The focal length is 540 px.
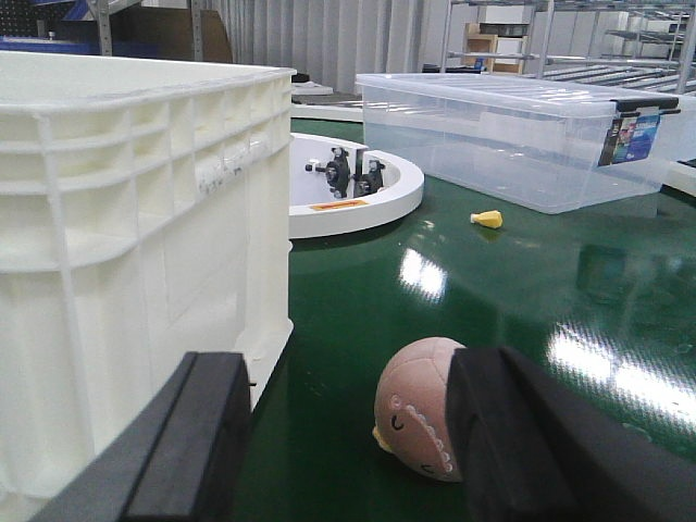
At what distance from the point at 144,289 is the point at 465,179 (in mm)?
854

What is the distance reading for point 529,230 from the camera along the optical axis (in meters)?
0.758

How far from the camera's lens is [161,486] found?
74mm

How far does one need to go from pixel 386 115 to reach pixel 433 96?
0.167 metres

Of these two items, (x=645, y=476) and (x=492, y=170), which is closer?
(x=645, y=476)

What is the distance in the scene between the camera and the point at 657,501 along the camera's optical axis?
0.065 meters

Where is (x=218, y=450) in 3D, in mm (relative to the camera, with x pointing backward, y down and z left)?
(-83, 31, 20)

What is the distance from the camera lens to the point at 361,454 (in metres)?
0.327

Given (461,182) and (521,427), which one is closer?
(521,427)

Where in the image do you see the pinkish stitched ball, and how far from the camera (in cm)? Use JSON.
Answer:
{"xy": [420, 409], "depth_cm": 29.6}

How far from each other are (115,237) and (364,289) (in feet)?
1.251

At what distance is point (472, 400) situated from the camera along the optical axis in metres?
0.098

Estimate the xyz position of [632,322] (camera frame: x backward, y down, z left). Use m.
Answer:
(-0.511, 0.071, -0.266)

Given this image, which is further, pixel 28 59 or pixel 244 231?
pixel 28 59

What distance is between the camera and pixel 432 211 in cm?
82.9

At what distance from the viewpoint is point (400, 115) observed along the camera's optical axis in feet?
3.705

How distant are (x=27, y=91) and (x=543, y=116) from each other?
0.676 m

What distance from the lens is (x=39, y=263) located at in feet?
0.583
